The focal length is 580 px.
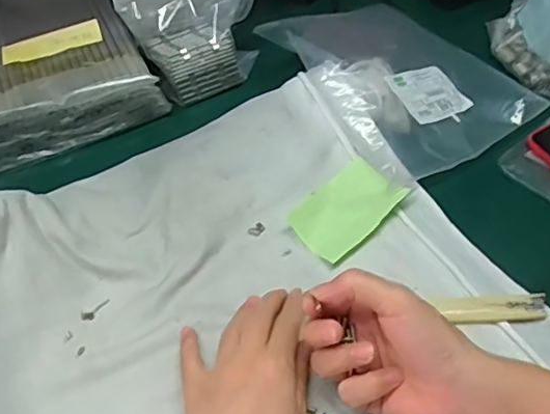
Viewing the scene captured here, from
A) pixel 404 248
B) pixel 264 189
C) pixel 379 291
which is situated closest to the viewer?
pixel 379 291

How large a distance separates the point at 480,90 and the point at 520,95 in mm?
37

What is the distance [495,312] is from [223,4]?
1.318 feet

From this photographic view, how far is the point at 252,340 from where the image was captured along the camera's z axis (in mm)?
389

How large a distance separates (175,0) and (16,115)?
0.621 ft

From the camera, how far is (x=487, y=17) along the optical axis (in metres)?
0.669

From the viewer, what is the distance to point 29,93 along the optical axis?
21.47 inches

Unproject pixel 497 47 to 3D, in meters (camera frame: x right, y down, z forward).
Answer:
(0.243, -0.174, 0.629)

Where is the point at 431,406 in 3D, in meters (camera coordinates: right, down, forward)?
(0.089, 0.114, 0.332)

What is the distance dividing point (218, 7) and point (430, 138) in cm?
25.6

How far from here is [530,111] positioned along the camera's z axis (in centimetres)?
55.3

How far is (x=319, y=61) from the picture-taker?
55.5 centimetres

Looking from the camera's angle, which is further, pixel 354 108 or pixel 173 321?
pixel 354 108

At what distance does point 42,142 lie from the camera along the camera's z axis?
0.576 m

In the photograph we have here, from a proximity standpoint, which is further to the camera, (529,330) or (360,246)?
(360,246)

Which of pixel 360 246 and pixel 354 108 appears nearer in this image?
pixel 360 246

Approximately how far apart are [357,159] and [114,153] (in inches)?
10.08

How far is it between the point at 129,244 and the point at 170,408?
0.146 meters

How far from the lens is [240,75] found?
0.643 m

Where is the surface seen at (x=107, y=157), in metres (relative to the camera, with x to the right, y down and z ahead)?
(-0.174, -0.052, 0.610)

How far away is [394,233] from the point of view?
0.482 meters

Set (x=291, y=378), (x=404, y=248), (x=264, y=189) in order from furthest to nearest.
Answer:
(x=264, y=189), (x=404, y=248), (x=291, y=378)

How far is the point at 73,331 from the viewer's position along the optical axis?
0.450 meters
